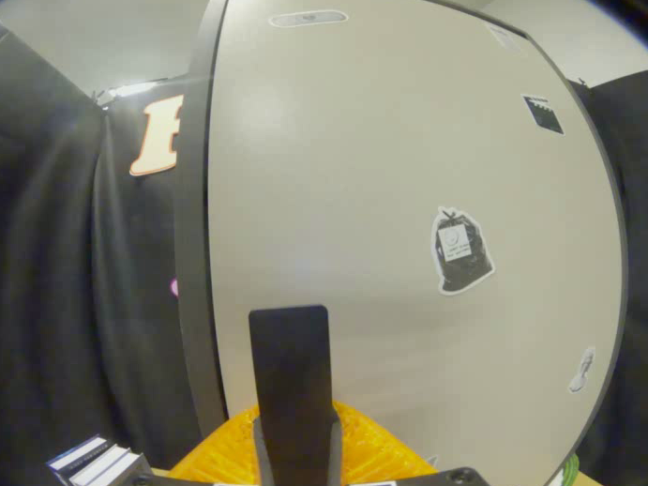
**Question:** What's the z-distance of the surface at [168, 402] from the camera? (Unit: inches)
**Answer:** That's 25.9 inches.

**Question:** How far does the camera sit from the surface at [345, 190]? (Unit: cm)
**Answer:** Somewhere near 14.5 centimeters.

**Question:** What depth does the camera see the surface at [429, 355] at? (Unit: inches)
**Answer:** Approximately 5.2 inches.

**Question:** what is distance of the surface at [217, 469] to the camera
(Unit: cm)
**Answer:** Around 6.2 centimeters.

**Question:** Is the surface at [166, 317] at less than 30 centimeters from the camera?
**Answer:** no

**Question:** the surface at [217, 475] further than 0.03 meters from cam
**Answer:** yes

